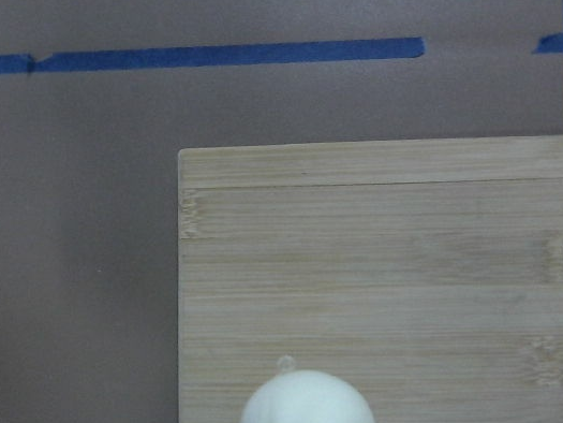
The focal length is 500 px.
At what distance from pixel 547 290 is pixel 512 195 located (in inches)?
1.73

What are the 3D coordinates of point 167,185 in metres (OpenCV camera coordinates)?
(-0.056, -0.013, 0.244)

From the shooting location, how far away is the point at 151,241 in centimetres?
24.1

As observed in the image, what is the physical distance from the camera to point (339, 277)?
22.3cm

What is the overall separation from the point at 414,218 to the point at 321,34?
10.2 cm

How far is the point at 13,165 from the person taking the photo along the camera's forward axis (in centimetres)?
24.7

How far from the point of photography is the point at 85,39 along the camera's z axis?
25.2cm

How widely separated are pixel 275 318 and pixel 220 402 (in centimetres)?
4.5

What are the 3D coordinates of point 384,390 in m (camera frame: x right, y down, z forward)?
(0.045, 0.079, 0.218)

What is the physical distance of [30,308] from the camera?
0.241 meters

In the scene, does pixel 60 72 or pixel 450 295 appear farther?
pixel 60 72

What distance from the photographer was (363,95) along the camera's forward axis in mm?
245

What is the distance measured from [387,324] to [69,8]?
0.726ft

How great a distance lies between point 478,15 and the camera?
0.247m

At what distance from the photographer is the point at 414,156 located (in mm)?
228

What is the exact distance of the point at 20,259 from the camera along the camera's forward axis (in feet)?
0.798

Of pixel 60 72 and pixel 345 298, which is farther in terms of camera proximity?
pixel 60 72

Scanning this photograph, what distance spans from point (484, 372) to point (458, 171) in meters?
0.089

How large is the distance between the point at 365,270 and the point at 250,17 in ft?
0.448

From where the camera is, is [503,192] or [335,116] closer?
[503,192]

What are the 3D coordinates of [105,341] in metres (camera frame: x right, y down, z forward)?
(-0.086, 0.064, 0.239)
